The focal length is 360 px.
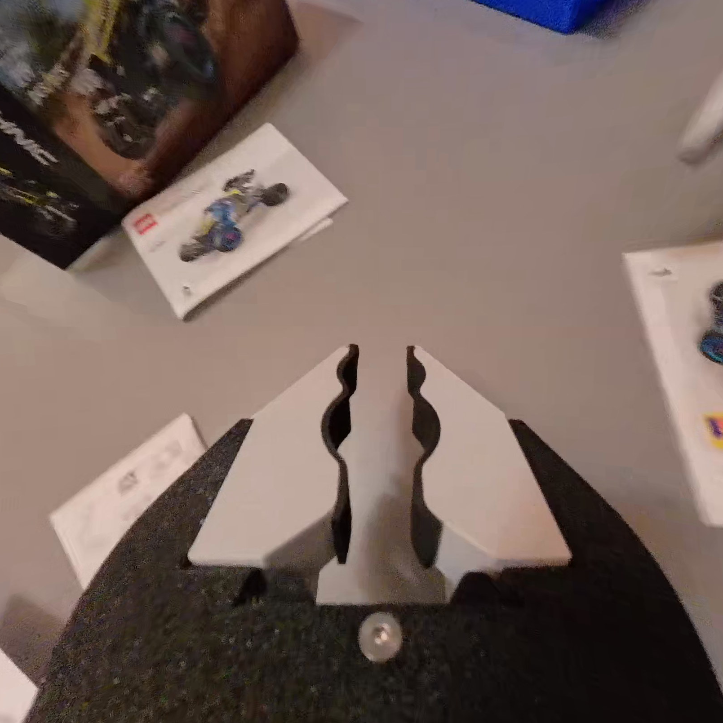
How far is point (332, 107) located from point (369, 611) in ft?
1.074

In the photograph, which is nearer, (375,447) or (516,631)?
(516,631)

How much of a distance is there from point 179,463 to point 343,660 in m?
0.193

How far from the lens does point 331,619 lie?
0.049 m

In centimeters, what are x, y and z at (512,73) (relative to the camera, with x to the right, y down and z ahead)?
(10.5, -19.7, 26.1)

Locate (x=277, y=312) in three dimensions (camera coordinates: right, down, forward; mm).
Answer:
(-52, -29, 232)

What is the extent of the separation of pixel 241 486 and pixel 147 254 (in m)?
0.251

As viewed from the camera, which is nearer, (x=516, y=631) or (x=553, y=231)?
(x=516, y=631)

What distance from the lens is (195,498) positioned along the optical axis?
7.4 centimetres

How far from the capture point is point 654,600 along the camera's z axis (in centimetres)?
5.2

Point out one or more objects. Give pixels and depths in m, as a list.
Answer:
- dark set box (92, 73): 0.235 m
- bare grey table (466, 190): 0.234 m

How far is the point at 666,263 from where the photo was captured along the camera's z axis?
18.8cm

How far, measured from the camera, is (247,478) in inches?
3.10

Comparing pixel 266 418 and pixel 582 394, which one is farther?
pixel 582 394

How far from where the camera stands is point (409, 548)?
0.166 m

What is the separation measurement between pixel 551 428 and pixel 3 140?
33.3 cm

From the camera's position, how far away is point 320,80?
30.1 cm

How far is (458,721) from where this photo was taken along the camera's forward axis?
39 mm
